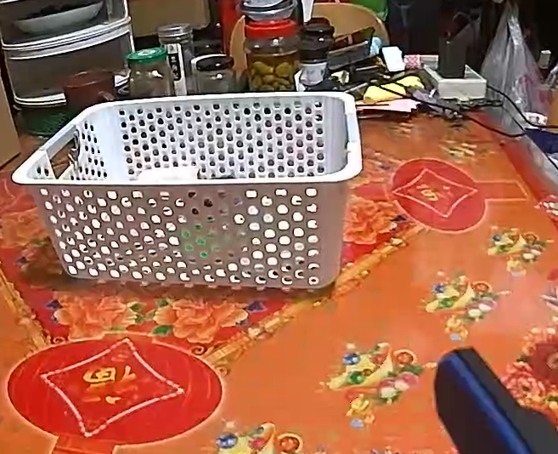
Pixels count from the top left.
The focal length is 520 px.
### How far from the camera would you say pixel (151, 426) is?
35.6 centimetres

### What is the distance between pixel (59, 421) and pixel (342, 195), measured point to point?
28.2 centimetres

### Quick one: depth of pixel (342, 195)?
40.7 centimetres

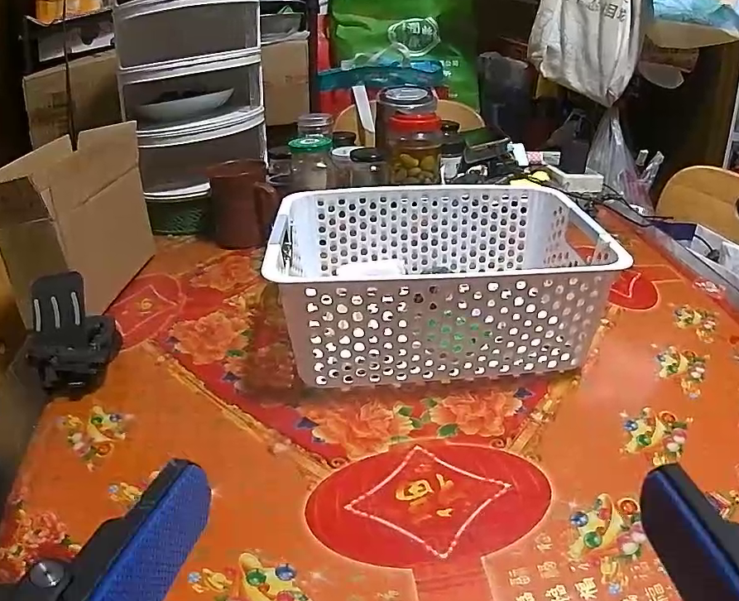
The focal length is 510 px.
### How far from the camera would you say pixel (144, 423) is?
42.2 centimetres

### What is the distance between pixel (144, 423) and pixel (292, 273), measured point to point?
20.8 centimetres

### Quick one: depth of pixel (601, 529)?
31.0 centimetres

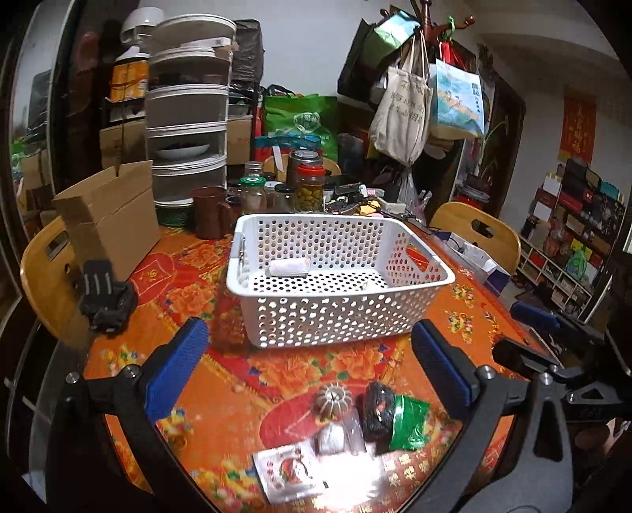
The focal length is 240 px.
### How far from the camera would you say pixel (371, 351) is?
33.7 centimetres

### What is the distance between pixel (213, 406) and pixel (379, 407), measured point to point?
19.7 centimetres

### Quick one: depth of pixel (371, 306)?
28.4 centimetres

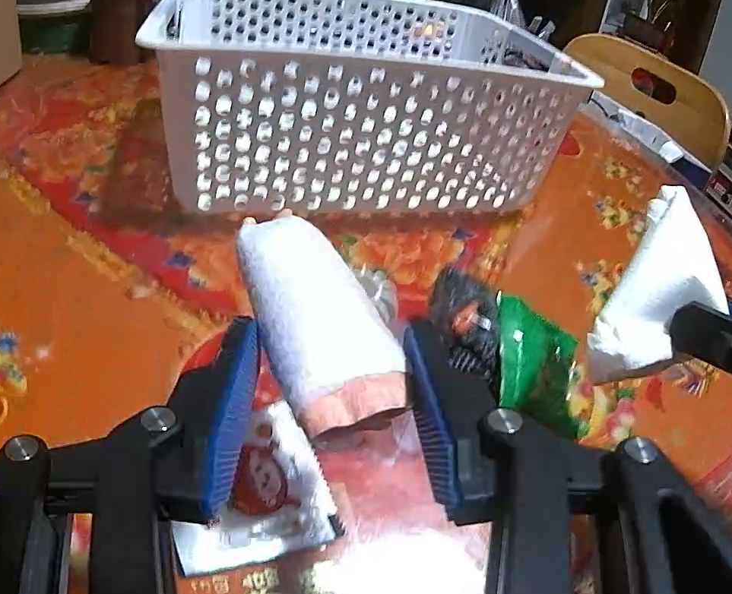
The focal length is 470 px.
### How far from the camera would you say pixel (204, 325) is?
23.8 centimetres

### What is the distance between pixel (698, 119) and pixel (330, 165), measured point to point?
76.7 centimetres

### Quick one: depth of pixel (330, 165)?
26.9 centimetres

